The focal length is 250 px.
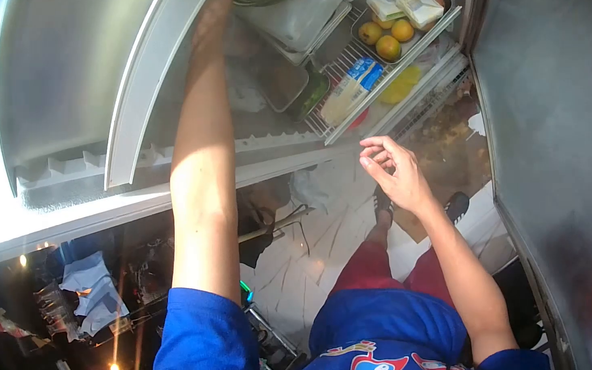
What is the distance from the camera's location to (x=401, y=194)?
33.8 cm

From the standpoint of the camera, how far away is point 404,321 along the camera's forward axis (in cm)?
41.0

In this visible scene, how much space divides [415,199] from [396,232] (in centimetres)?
100.5

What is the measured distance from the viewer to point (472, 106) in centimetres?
93.0

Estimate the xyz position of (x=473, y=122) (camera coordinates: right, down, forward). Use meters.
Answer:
(0.843, -0.287, 0.946)

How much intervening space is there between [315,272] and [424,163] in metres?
1.008

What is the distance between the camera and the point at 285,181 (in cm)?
154.6

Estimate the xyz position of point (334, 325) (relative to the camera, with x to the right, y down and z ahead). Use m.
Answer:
(0.069, 0.299, 0.461)

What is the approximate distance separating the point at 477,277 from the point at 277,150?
43.8cm

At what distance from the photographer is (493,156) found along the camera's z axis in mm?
655

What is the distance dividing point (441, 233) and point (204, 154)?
332 mm

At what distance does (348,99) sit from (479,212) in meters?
0.989

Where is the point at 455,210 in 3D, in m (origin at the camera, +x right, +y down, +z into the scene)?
(0.773, 0.145, 1.038)

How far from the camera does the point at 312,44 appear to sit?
0.425 metres

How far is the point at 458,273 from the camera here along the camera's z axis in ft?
0.972

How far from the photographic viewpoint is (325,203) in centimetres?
146.3

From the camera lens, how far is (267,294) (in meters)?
1.972
